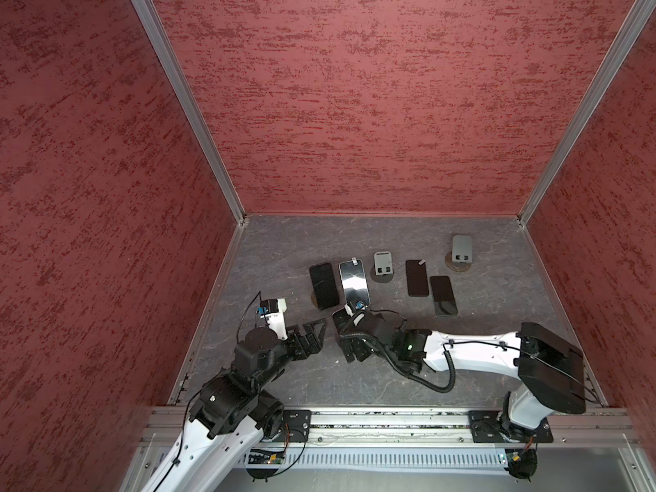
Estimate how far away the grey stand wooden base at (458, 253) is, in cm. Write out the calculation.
Real size ~ 13.9 cm
Edges: (458, 234), (458, 272)
Size in the image = 272 - 234 = 38 px
Focal length ~ 300 px
Depth = focal length * real size / size in the image = 300 * 13.9 / 38 = 109.7 cm
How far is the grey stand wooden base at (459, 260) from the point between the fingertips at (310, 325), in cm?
55.9
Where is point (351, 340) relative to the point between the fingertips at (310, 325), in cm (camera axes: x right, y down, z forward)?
10.3, 3.0, -2.2
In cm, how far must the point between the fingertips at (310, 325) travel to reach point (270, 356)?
19.9
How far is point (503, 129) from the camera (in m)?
0.969
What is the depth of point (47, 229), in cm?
51.8
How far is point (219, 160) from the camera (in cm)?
105.3
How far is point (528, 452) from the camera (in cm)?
73.7
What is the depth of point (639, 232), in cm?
74.3
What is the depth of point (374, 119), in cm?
93.5
